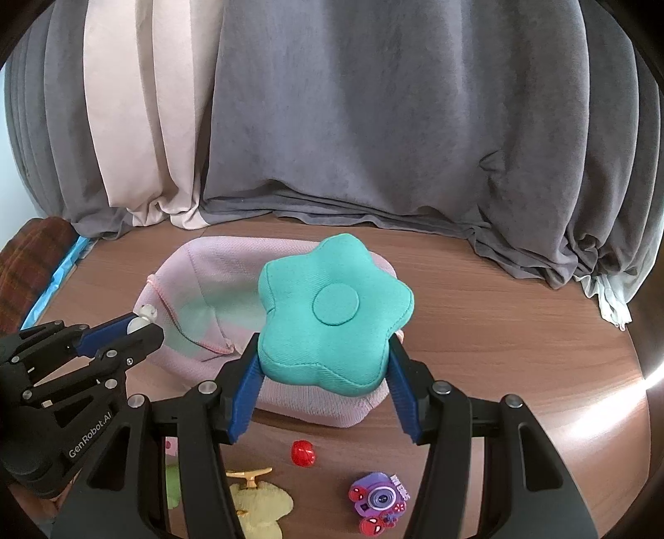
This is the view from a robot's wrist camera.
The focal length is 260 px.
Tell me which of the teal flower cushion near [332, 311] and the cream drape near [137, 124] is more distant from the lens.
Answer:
the cream drape
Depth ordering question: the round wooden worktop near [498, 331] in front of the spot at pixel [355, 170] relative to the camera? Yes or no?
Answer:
yes
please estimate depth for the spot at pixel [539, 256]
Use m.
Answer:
0.318 metres
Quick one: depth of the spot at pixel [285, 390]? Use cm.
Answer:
14.7 centimetres
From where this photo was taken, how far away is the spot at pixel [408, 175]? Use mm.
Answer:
373 millimetres
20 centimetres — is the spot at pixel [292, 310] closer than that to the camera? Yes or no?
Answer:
yes
